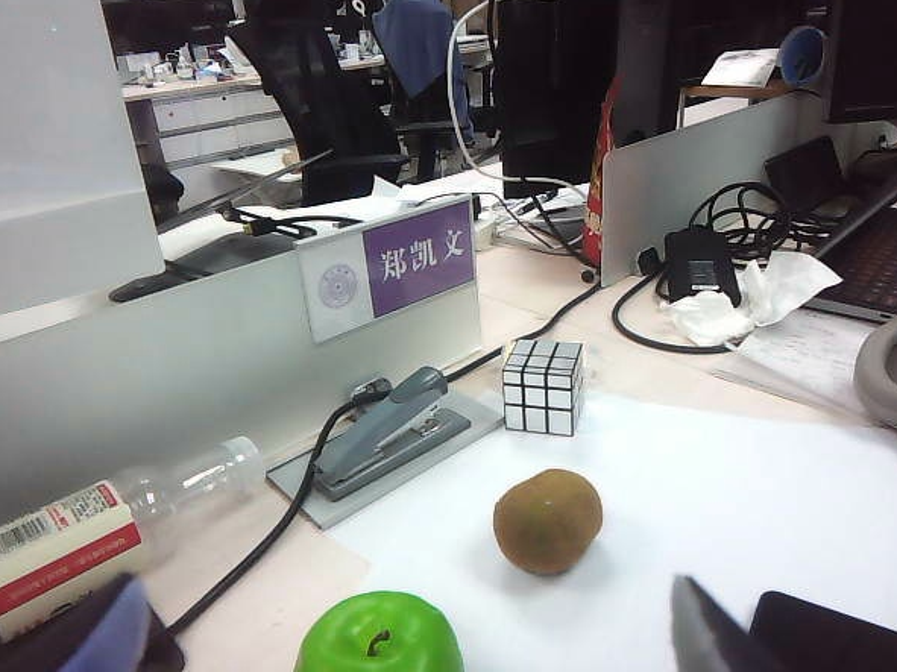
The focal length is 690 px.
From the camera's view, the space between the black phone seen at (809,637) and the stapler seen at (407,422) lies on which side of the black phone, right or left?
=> Left.
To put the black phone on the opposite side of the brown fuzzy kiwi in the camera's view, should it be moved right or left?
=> Left.
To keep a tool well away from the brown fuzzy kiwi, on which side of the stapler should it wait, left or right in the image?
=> Left.
